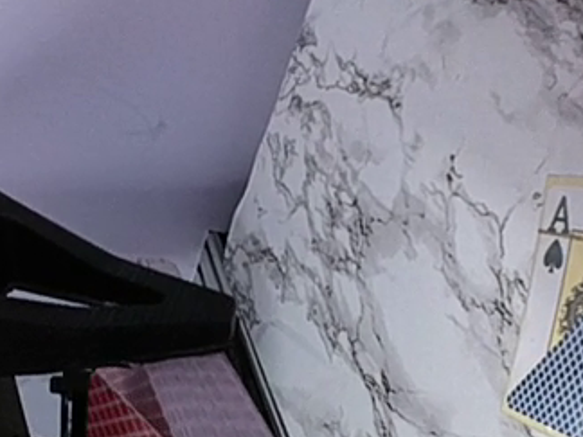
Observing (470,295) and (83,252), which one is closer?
(83,252)

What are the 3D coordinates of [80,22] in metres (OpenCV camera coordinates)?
(-0.177, -0.170, 0.491)

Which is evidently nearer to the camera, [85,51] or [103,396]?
[103,396]

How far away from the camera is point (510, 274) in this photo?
0.253 metres

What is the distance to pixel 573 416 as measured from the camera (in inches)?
7.31

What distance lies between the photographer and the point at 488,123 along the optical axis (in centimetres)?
28.1

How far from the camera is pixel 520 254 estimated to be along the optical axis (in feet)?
0.817

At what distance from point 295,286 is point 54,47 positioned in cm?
29.1

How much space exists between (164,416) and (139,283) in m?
0.038

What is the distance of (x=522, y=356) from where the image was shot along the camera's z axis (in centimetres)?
21.3

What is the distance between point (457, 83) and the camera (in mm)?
305

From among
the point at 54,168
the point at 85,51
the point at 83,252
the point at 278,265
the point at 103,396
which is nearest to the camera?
the point at 103,396

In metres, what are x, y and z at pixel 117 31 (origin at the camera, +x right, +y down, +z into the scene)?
(-0.147, -0.163, 0.505)

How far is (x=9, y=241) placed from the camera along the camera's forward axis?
5.51 inches

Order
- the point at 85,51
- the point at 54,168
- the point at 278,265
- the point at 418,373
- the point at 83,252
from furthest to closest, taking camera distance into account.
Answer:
1. the point at 54,168
2. the point at 85,51
3. the point at 278,265
4. the point at 418,373
5. the point at 83,252

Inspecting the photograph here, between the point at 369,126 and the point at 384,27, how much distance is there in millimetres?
66

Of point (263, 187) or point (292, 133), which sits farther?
point (263, 187)

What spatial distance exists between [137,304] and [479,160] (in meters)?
0.199

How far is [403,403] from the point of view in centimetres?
30.3

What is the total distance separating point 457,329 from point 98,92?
0.392 metres

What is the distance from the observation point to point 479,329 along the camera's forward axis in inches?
10.38

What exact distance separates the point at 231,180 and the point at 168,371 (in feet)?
1.680

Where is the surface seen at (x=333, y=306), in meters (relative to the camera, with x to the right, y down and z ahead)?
(0.027, 0.055, 0.385)
